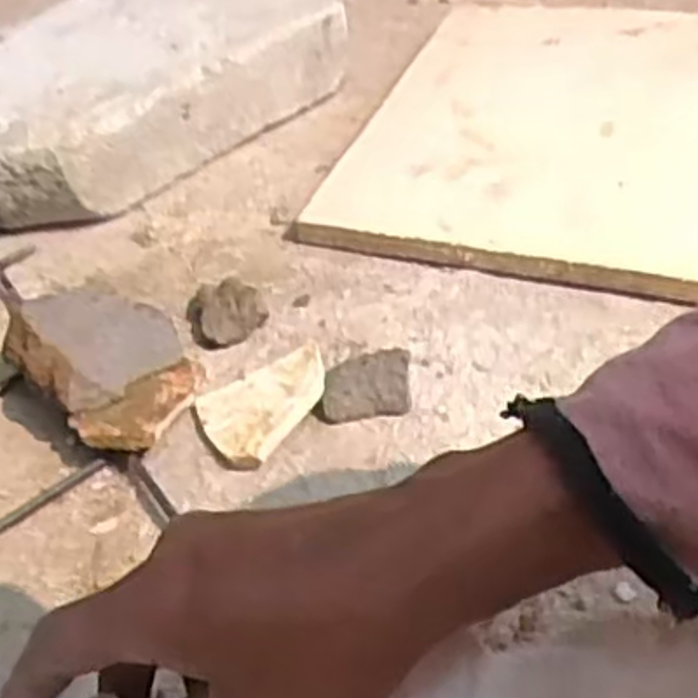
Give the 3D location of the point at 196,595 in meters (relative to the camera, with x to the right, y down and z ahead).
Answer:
(-0.042, 0.068, 0.285)

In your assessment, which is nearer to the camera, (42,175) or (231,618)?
(231,618)

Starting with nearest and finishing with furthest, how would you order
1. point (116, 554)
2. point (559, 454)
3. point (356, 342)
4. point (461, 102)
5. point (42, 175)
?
point (559, 454)
point (116, 554)
point (356, 342)
point (42, 175)
point (461, 102)

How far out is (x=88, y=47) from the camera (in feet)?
2.592

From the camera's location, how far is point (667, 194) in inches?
27.66

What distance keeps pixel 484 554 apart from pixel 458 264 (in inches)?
16.25

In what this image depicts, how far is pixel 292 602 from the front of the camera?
10.89 inches

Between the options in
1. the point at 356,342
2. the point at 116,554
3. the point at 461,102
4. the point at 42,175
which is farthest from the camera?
the point at 461,102

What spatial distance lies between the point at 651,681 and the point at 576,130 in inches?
20.77

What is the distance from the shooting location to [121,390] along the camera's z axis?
0.578m

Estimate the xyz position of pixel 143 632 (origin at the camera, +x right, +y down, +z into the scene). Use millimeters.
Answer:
(-57, 78, 285)

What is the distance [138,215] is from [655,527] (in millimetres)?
566

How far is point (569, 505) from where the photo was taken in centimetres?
26.3

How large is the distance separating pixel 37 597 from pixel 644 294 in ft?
1.261

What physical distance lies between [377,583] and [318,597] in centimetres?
1.6

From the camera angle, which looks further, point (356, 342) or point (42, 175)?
point (42, 175)

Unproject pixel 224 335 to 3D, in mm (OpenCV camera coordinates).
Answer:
(-77, -8, 639)

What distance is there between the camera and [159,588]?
290 mm

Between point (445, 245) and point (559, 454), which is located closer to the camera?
point (559, 454)

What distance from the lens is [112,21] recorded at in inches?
32.54

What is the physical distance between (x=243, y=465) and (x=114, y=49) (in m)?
0.390

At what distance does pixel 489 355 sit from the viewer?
0.615m

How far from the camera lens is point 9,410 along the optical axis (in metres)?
0.614
